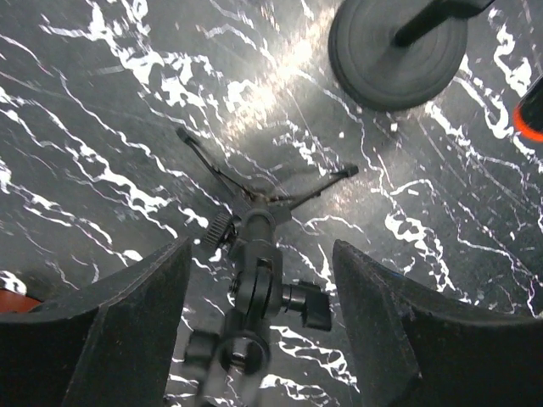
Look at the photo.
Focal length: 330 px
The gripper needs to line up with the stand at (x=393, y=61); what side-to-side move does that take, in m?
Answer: I'd say 0.11 metres right.
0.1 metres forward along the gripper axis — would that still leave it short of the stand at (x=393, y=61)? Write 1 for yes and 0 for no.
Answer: 1
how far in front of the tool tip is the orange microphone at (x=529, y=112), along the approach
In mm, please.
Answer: Still 80 millimetres.
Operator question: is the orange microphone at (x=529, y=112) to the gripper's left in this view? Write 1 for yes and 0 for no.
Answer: 0
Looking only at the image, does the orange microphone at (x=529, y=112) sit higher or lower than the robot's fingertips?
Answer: In the image, the orange microphone at (x=529, y=112) appears higher than the robot's fingertips.
